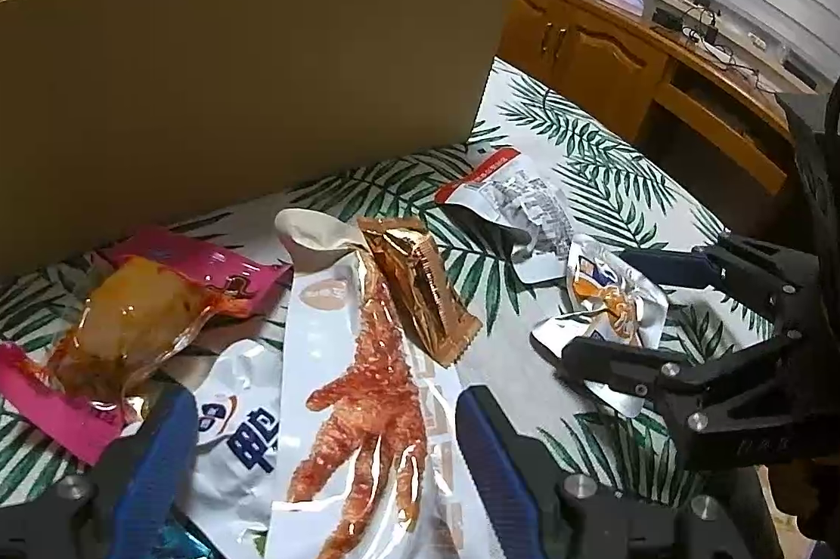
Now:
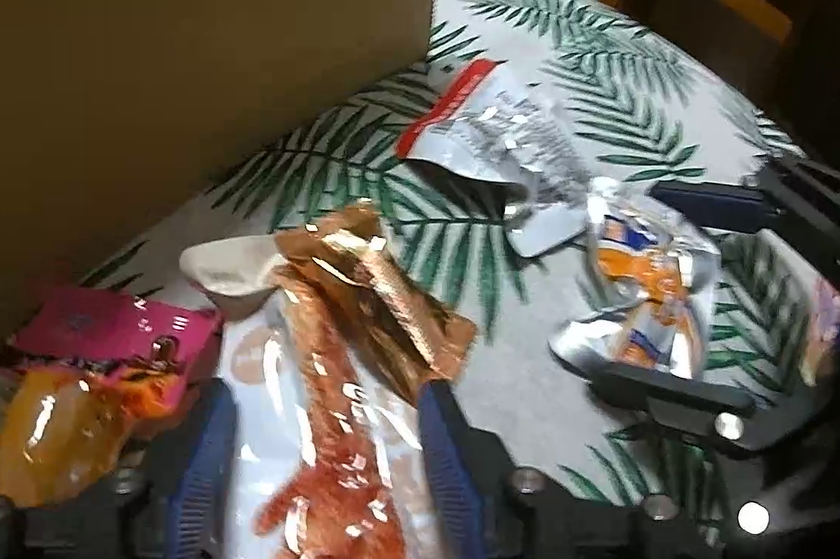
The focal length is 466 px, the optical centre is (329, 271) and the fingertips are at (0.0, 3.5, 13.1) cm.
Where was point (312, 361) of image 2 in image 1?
[368, 304]
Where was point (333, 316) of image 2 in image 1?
[387, 280]
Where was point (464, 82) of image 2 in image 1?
[494, 161]
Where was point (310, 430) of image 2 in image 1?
[358, 350]
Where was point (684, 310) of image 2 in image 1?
[635, 330]
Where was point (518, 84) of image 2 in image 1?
[534, 170]
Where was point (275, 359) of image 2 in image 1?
[337, 299]
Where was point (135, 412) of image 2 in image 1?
[215, 309]
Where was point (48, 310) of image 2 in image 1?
[134, 241]
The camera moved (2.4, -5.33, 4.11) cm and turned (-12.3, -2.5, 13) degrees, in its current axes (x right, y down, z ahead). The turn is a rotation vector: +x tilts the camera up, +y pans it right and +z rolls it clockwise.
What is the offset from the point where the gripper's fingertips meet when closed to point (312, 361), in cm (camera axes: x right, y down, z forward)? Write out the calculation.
In image 1: (368, 304)
Lens distortion: small
Without the rotation = (368, 304) rotated by (12.3, 2.5, -13) degrees = (384, 192)
Shift in y = 192 − 361 = -169 px
Pixels from centre = 192 − 271 = -79 px
Depth = (focal length × move down − pixels from centre × move ahead) / shift = (466 × (-5.33) − (-79) × 4.11) / (-169) = (-2483.78 − (-324.69)) / (-169) = -2159.09 / (-169) = 12.8 cm
Right of the camera = (x − centre x) × depth / focal length = (312 − 329) × 12.8 / 466 = -0.5 cm
Down from the camera = (y − centre y) × depth / focal length = (361 − 271) × 12.8 / 466 = 2.5 cm
Offset = (right, down, depth) − fingertips = (-0.5, 2.5, 12.8) − (0.0, 3.5, 13.1) = (-0.5, -1.0, -0.3) cm
Between the fingers? yes
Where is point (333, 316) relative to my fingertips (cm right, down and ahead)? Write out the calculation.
In image 1: (387, 280)
Lens distortion: small
Without the rotation = (387, 280) rotated by (12.3, 2.5, -13) degrees = (398, 163)
Shift in y = 163 − 316 = -153 px
Pixels from centre = 163 − 271 = -108 px
Depth = (focal length × move down − pixels from centre × move ahead) / shift = (466 × (-5.33) − (-108) × 4.11) / (-153) = (-2483.78 − (-443.88)) / (-153) = -2039.9 / (-153) = 13.3 cm
Right of the camera = (x − centre x) × depth / focal length = (333 − 329) × 13.3 / 466 = 0.1 cm
Down from the camera = (y − centre y) × depth / focal length = (316 − 271) × 13.3 / 466 = 1.3 cm
Offset = (right, down, depth) − fingertips = (0.1, 1.3, 13.3) − (0.0, 3.5, 13.1) = (0.1, -2.2, 0.2) cm
Between the fingers? no
